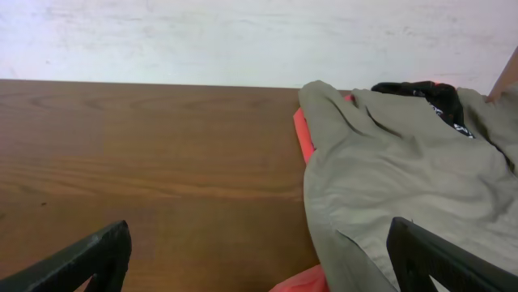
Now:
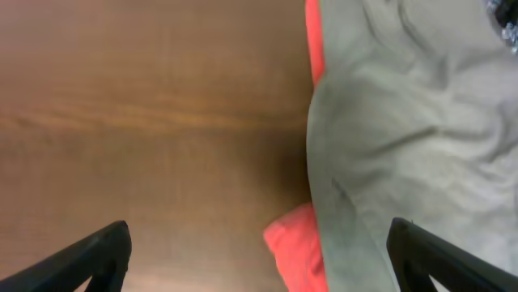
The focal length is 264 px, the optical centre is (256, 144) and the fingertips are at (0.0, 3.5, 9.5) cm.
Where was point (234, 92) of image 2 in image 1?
[234, 171]
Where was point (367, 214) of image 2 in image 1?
[378, 258]
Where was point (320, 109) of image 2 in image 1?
[313, 177]
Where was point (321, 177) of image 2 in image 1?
[323, 229]
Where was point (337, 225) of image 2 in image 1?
[347, 272]
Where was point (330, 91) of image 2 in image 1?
[321, 163]
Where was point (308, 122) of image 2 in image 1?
[304, 187]
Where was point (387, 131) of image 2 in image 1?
[380, 192]
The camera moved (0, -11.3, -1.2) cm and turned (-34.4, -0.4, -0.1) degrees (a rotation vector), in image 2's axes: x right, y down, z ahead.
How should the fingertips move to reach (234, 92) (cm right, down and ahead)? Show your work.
In image 1: (234, 171)
Lens distortion: small
Without the rotation = (234, 171) rotated by (34.4, 0.4, 0.1) degrees = (233, 0)
Parallax in y = 0 - 92 = -92 px
Pixels from centre = 0 - 144 = -144 px
Depth = (focal length * move down - pixels from centre * move ahead) / parallax = (264 * (-11.3) - (-144) * (-1.2)) / (-92) = (-2983.2 - 172.8) / (-92) = -3156 / (-92) = 34.3 cm
Right of the camera = (x - centre x) * depth / focal length = (234 - 256) * 34.3 / 264 = -2.9 cm
Down from the camera = (y - centre y) * depth / focal length = (92 - 144) * 34.3 / 264 = -6.8 cm
Offset = (right, down, depth) - fingertips = (-2.9, -6.8, 34.3) - (0.0, 3.5, 9.5) = (-2.9, -10.3, 24.8) cm
Between the fingers? no
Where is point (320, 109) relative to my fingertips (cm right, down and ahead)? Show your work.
In image 1: (313, 177)
Lens distortion: small
Without the rotation = (313, 177) rotated by (34.4, 0.4, 0.1) degrees = (322, 8)
Parallax in y = 8 - 109 = -101 px
Pixels from centre = 8 - 144 = -136 px
Depth = (focal length * move down - pixels from centre * move ahead) / parallax = (264 * (-11.3) - (-136) * (-1.2)) / (-101) = (-2983.2 - 163.2) / (-101) = -3146.4 / (-101) = 31.2 cm
Right of the camera = (x - centre x) * depth / focal length = (320 - 256) * 31.2 / 264 = 7.6 cm
Down from the camera = (y - centre y) * depth / focal length = (109 - 144) * 31.2 / 264 = -4.1 cm
Offset = (right, down, depth) - fingertips = (7.6, -4.1, 31.2) - (0.0, 3.5, 9.5) = (7.6, -7.6, 21.7) cm
Between the fingers? no
